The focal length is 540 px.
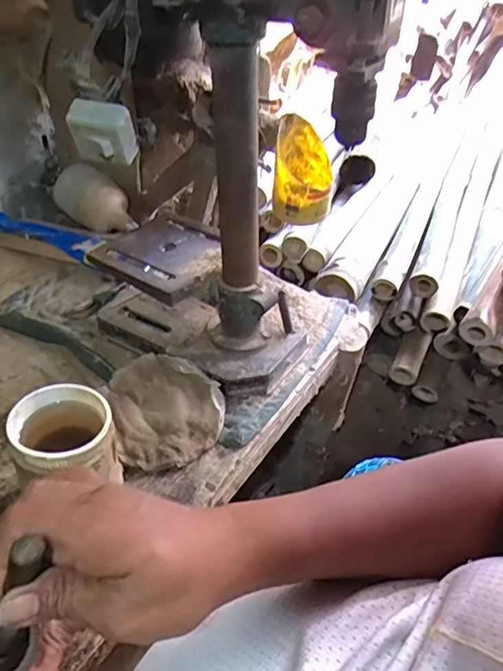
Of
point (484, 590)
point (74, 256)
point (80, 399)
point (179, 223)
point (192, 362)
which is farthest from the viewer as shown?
point (74, 256)

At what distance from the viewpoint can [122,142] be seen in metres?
0.43

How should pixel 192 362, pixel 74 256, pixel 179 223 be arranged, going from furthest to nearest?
pixel 74 256 > pixel 179 223 > pixel 192 362

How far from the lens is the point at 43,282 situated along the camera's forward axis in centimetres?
90.1

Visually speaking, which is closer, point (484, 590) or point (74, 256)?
point (484, 590)

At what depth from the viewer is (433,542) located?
0.32 meters

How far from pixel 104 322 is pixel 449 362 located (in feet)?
2.03

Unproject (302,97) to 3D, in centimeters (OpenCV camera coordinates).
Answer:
(14.0, -65.7, 148.4)

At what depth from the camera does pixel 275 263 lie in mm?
977

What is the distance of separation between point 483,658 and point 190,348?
0.53m

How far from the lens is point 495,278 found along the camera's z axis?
0.77 m

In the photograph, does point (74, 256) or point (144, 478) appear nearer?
point (144, 478)

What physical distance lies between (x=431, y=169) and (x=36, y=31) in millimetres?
873

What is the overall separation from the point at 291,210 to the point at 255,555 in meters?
0.62

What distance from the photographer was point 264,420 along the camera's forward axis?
0.67 metres

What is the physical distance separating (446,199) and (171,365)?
0.70 m

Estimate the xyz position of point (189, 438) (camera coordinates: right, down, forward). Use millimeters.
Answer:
(-74, 123, 644)

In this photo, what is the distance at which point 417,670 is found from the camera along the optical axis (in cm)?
25.4

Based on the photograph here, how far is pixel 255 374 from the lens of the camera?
0.68 metres

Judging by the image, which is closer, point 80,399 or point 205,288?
point 80,399

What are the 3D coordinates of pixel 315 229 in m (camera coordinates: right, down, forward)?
(0.119, -0.198, 1.005)

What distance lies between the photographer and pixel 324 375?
0.77 metres

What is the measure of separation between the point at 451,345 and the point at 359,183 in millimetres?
445
